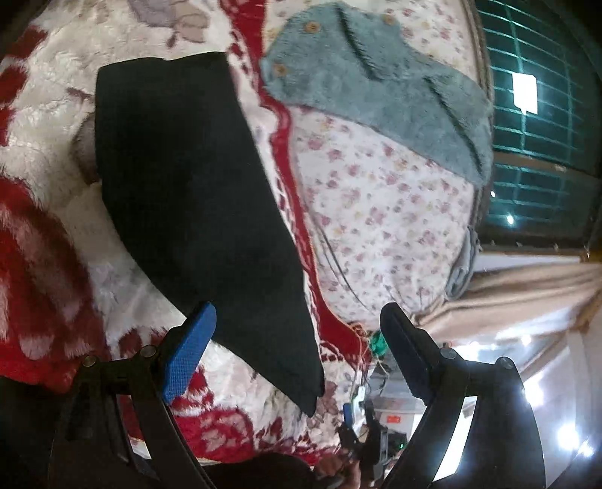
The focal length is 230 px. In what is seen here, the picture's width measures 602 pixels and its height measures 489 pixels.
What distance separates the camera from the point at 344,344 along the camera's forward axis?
2.356 feet

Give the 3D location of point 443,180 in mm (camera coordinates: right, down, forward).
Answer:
(402, -181, 532)

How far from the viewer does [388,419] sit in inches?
132.40

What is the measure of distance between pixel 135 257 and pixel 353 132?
1.505ft

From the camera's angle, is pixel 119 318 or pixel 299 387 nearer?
pixel 119 318

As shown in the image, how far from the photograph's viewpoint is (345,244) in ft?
1.945

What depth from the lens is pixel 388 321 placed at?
3.94 inches

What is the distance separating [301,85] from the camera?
341 millimetres

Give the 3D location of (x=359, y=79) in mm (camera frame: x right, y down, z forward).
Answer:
(120, -322, 353)

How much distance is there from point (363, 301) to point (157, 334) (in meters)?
0.711

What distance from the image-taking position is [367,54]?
31.7 centimetres

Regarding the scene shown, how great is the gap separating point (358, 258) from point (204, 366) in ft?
1.750

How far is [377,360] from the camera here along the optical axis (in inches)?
36.22

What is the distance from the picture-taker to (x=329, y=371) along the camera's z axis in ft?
2.097

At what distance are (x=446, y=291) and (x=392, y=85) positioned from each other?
0.833 metres

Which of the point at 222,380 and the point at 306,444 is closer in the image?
the point at 222,380

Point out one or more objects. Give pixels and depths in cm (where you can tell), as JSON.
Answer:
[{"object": "barred window", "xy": [538, 113]}, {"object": "teal fleece garment", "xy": [379, 97], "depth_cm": 38.4}, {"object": "floral sheet", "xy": [379, 211], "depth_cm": 57.8}, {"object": "black pants", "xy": [195, 211]}]

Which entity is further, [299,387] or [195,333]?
[299,387]
